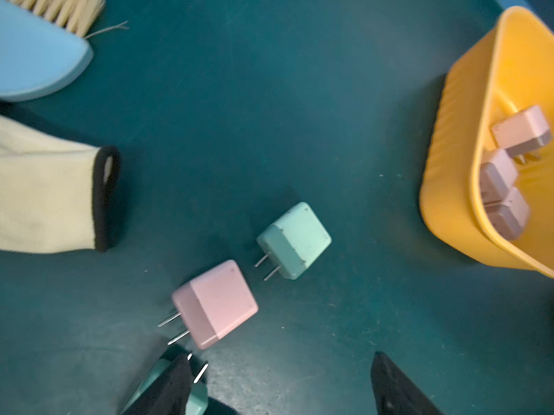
The pastel pink rounded-cube plastic plug @ (221, 301) is at a depth of 155 mm.
The yellow plastic tub @ (449, 208) lies at a distance from the pastel pink rounded-cube plastic plug @ (221, 301) of about 201 mm.
The real-world width of the light teal rounded-cube plastic plug @ (294, 238) is close to 47 mm.
Seen from the camera, of the yellow plastic tub @ (449, 208) and the light teal rounded-cube plastic plug @ (294, 238) the further one is the yellow plastic tub.
